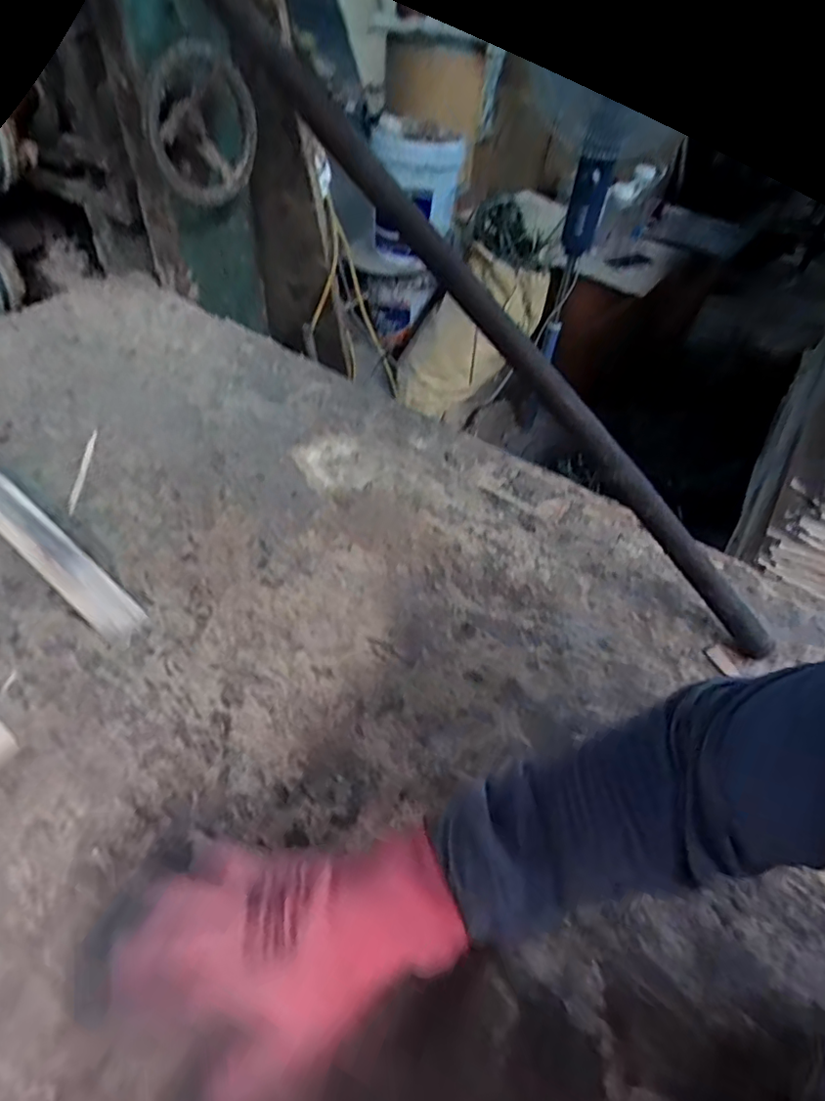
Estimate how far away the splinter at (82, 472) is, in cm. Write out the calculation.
Edges: (96, 429), (68, 515)
True span ≈ 9.9 cm
Span in the image = √((96 − 68)² + (515 − 429)²) = 90 px
Focal length ≈ 560 px
Distance from the camera = focal length × true span ÷ span in the image = 560 × 9.9 ÷ 90 = 61.6 cm
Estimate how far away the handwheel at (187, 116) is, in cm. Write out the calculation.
Edges: (171, 45), (232, 201)
True span ≈ 21.2 cm
Span in the image = √((232 − 171)² + (201 − 45)²) = 168 px
Distance from the camera = focal length × true span ÷ span in the image = 560 × 21.2 ÷ 168 = 70.7 cm
